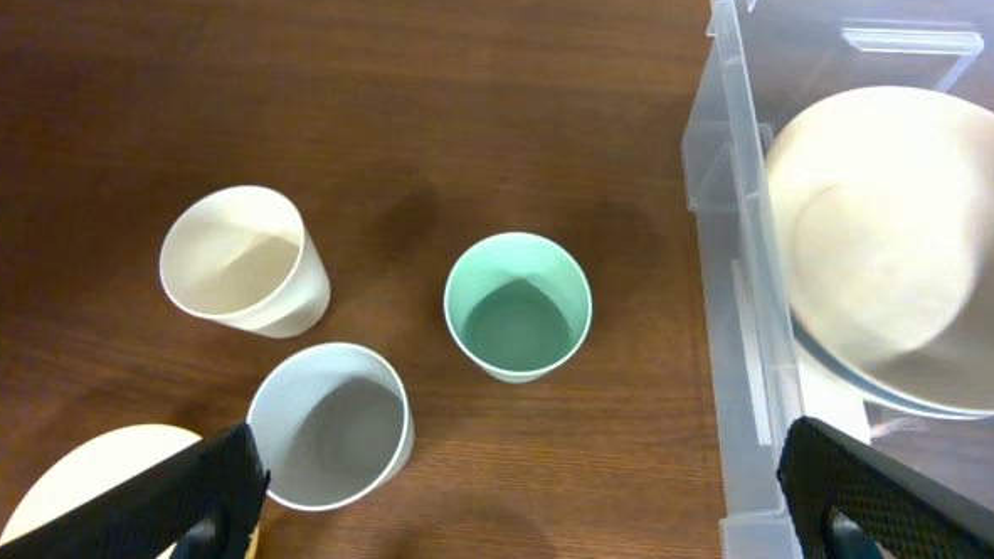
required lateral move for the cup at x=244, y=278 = left
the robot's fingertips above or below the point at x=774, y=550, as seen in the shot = above
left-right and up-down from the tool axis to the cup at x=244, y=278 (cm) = left: 17.3 and down: 8.6
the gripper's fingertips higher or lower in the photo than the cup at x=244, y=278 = lower
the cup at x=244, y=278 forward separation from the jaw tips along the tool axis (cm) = 22.2
